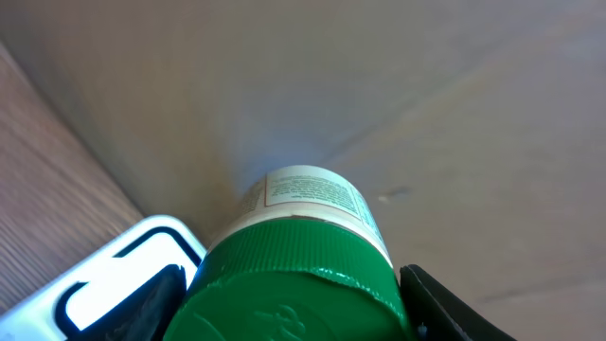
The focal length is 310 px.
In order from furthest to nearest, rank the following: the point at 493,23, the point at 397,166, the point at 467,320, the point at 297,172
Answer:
the point at 397,166 → the point at 493,23 → the point at 297,172 → the point at 467,320

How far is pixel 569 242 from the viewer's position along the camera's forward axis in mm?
170

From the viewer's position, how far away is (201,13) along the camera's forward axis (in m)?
0.204

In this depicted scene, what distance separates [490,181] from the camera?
6.85 inches

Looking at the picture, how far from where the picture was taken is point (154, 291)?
72 millimetres

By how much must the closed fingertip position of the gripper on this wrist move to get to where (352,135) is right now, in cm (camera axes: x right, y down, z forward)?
(3.4, -5.6, 10.1)

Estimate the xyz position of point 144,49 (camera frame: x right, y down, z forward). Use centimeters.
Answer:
(-11.9, -9.1, 23.2)

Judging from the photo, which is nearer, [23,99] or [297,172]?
[297,172]

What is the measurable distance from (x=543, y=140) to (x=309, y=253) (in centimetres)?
15.1

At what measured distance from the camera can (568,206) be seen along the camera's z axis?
0.163 metres

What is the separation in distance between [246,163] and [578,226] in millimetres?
208

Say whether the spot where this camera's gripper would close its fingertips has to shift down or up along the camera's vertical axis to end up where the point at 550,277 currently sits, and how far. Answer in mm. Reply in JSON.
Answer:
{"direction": "down", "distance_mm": 30}

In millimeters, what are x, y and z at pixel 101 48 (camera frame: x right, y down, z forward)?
(-161, -98, 247)

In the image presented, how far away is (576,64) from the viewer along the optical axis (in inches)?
5.44

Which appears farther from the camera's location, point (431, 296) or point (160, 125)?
point (160, 125)

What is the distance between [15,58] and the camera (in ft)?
0.942

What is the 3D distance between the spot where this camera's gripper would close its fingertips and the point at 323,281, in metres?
0.029

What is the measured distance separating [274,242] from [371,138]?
13.2 cm

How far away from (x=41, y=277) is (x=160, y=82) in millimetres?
172

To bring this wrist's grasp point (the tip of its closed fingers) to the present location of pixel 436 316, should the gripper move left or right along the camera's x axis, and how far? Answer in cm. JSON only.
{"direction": "right", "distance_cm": 3.3}

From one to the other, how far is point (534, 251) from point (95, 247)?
12.85 inches

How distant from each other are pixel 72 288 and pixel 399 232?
8.26 inches

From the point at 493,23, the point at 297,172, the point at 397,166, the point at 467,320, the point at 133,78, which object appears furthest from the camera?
the point at 133,78

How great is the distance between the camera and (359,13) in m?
0.166

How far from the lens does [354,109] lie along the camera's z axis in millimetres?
188

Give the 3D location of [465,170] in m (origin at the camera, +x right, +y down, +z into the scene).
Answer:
(0.096, 0.000, 0.177)

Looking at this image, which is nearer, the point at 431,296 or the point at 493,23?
the point at 431,296
